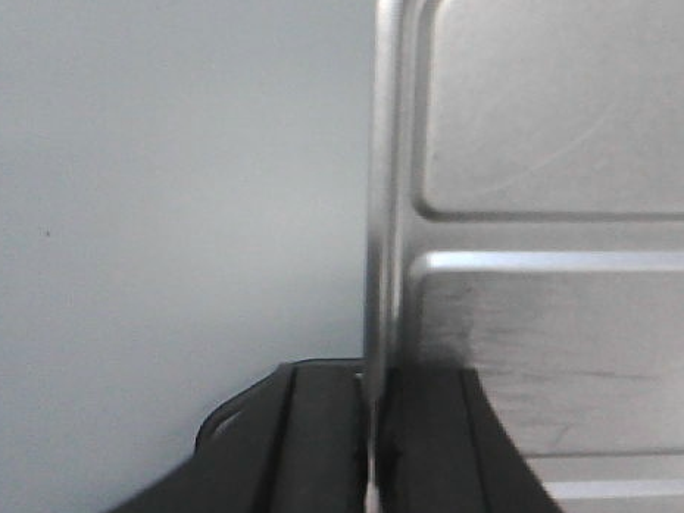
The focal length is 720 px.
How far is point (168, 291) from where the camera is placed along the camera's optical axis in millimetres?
936

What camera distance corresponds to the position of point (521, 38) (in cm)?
10.5

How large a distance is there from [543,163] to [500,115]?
0.40 inches

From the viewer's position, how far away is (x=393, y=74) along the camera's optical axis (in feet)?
0.339

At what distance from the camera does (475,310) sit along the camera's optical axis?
11.5 cm

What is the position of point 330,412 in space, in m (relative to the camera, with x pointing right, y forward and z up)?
(-0.002, 0.101, -0.022)

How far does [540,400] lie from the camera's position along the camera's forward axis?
12.7cm

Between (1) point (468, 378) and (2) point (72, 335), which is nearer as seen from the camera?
(1) point (468, 378)

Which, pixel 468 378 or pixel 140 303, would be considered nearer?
pixel 468 378

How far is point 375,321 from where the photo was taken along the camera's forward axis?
11.2cm

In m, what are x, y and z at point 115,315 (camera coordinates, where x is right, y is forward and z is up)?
(-0.287, 0.933, -0.075)

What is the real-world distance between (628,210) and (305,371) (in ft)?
0.186

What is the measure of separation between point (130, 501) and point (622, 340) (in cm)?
8.4

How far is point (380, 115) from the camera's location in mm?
105

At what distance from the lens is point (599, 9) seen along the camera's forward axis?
105 millimetres

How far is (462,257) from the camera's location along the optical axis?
11.3 cm

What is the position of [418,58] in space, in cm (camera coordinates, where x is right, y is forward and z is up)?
(1.1, 10.5, 2.9)

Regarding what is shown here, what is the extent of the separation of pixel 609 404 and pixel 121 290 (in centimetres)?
86.9

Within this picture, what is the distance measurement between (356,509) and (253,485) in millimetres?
13

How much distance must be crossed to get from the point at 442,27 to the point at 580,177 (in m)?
0.031

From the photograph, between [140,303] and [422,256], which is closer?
[422,256]
